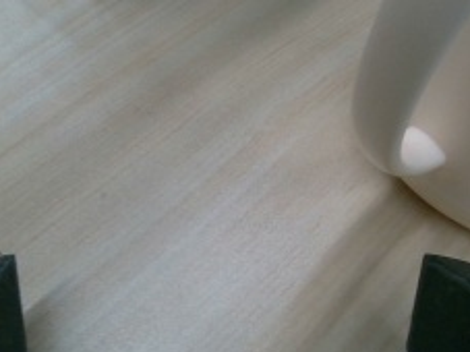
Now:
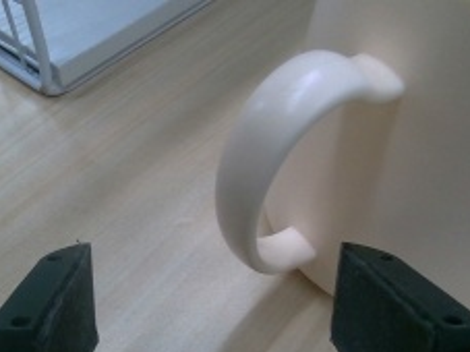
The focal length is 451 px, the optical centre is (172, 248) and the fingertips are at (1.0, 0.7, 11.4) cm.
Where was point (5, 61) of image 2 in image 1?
out of view
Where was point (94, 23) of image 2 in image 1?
out of view
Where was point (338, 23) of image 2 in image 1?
out of view
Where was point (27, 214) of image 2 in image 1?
[83, 112]
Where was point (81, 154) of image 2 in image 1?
[143, 50]
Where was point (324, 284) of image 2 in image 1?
[439, 205]
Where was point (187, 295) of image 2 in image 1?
[270, 211]
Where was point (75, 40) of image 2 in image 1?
out of view
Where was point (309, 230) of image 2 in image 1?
[440, 134]
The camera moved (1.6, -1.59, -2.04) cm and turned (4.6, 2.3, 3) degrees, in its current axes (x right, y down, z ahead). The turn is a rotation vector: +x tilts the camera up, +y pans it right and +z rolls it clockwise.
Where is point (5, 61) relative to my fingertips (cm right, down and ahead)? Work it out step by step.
Match in image 1: out of view, so can't triangulate
Depth: about 19.2 cm
Right of the camera: about -7.2 cm
Down from the camera: about -8.1 cm
From the fingertips = (right, down, depth) - fingertips = (-7.2, -8.1, 19.2) - (1.0, 0.7, 11.4) = (-8.2, -8.8, 7.8) cm
Between the fingers? no
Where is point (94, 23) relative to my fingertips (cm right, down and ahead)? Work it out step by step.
Match in image 1: out of view, so can't triangulate
Depth: about 19.2 cm
Right of the camera = (x - centre x) * depth / focal length = (94 - 172) * 19.2 / 451 = -3.3 cm
Down from the camera = (y - centre y) * depth / focal length = (23 - 248) * 19.2 / 451 = -9.6 cm
From the fingertips = (right, down, depth) - fingertips = (-3.3, -9.6, 19.2) - (1.0, 0.7, 11.4) = (-4.3, -10.3, 7.8) cm
Between the fingers? no
